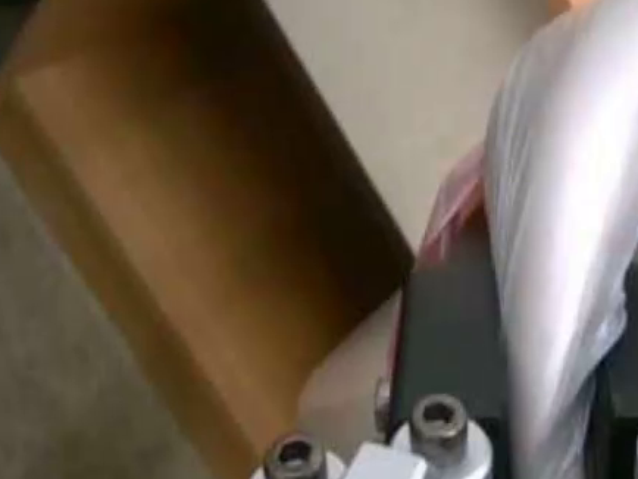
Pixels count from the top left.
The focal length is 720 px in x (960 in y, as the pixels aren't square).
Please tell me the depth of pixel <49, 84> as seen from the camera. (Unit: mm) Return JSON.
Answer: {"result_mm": 630}
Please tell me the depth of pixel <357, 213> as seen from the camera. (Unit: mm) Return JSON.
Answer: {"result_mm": 849}
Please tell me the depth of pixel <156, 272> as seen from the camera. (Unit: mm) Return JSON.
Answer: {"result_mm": 629}
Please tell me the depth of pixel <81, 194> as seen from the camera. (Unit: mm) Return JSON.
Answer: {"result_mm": 617}
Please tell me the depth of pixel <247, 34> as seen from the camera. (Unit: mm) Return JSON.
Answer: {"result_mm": 835}
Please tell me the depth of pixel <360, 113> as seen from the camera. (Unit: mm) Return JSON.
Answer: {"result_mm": 472}
